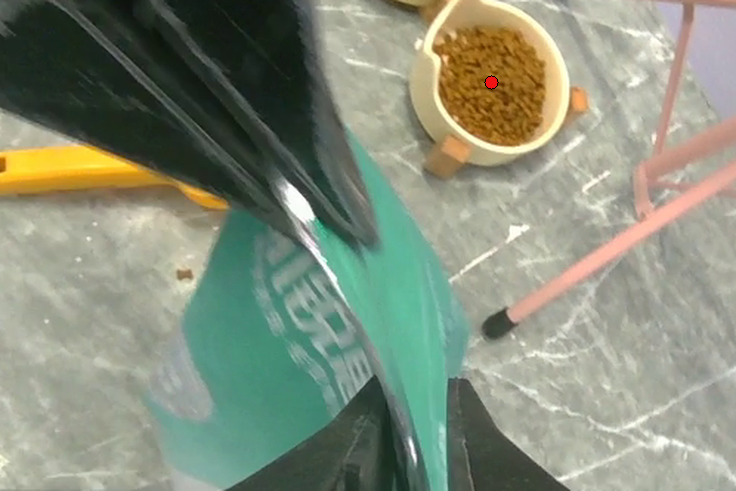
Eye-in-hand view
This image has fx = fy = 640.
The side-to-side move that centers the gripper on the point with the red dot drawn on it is 0.042 m right.
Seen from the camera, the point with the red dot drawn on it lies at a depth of 0.511 m.
